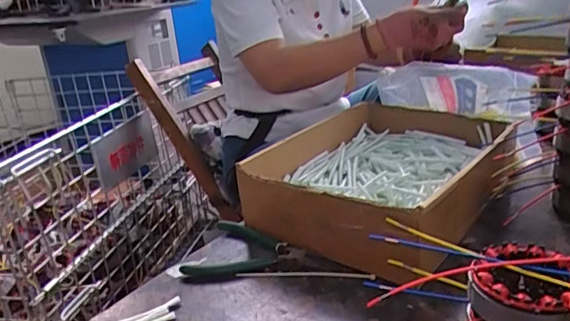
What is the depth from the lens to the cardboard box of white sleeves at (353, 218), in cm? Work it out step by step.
Edges: (236, 166), (484, 208)
Physical size parallel to the image plane ≈ 33.7 cm
Apparent size = √((484 - 236)² + (208 - 166)²) = 252 px
Focal length ≈ 500 px
Distance = focal length · physical size / apparent size = 500 · 33.7 / 252 = 66.9 cm
